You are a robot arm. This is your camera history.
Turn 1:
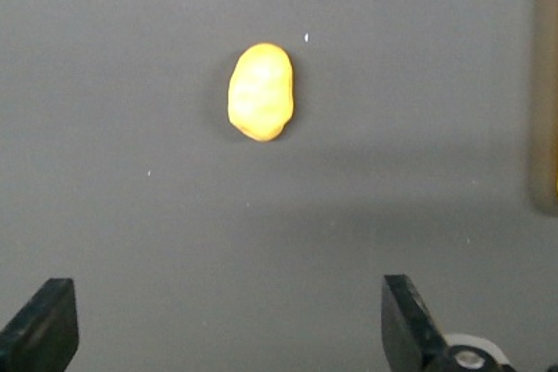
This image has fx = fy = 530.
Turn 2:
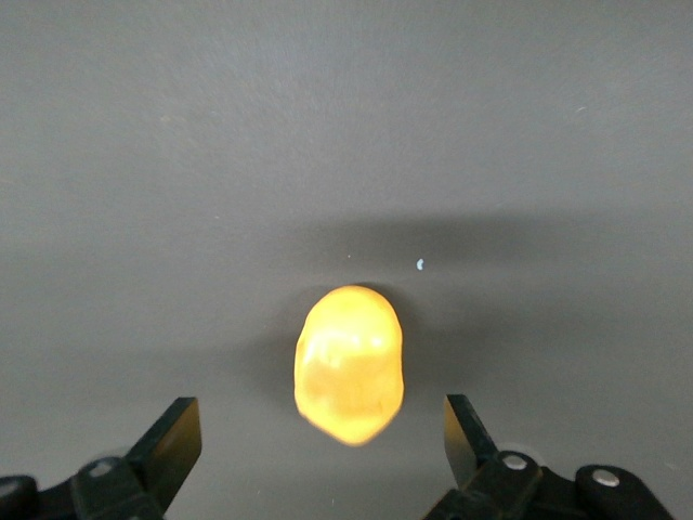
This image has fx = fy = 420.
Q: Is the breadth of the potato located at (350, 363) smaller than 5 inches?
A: Yep
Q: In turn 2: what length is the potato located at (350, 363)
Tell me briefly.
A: Around 3.4 inches, longest side.
